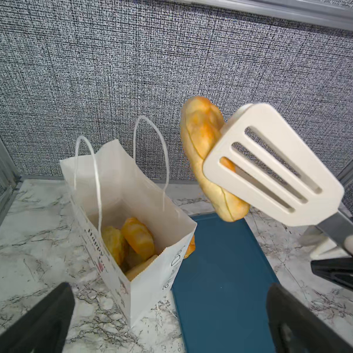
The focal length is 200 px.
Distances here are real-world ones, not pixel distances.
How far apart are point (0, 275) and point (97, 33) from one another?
53.3cm

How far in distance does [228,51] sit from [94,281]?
1.931 ft

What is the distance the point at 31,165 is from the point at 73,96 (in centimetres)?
28.6

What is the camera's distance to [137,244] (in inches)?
14.32

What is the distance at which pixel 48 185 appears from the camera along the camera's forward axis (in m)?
0.59

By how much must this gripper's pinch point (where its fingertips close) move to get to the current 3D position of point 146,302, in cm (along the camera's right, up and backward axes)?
(-5.0, -16.0, -25.4)

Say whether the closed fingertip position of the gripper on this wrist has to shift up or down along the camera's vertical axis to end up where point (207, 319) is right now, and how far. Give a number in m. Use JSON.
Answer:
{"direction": "down", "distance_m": 0.237}

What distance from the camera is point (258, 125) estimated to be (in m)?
0.12

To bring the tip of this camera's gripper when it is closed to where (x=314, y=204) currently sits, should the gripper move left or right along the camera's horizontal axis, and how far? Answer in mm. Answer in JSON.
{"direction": "right", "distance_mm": 95}

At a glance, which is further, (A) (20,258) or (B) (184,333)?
(A) (20,258)

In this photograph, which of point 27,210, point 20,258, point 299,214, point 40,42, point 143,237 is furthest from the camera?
point 27,210

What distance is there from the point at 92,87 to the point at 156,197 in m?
0.33

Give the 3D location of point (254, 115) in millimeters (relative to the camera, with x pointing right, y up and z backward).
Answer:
(44, 32, -114)

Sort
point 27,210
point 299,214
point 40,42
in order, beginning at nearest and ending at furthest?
point 299,214, point 40,42, point 27,210

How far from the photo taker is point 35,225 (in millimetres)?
502

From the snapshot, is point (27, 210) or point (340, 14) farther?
point (27, 210)

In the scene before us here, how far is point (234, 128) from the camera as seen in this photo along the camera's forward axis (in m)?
0.12

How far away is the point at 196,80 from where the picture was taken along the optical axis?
1.662 ft

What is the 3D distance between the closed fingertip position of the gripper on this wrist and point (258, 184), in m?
0.09

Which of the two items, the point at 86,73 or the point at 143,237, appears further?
the point at 86,73

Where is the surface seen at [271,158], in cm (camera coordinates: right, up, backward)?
(5.8, 1.0, -12.3)

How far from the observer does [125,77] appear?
0.48m

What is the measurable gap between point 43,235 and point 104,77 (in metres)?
0.40

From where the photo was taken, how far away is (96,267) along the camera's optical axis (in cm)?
45.0

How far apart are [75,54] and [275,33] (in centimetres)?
44.5

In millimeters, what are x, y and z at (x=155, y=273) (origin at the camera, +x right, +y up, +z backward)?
(-29, -125, -266)

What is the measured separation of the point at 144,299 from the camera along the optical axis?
31.7 cm
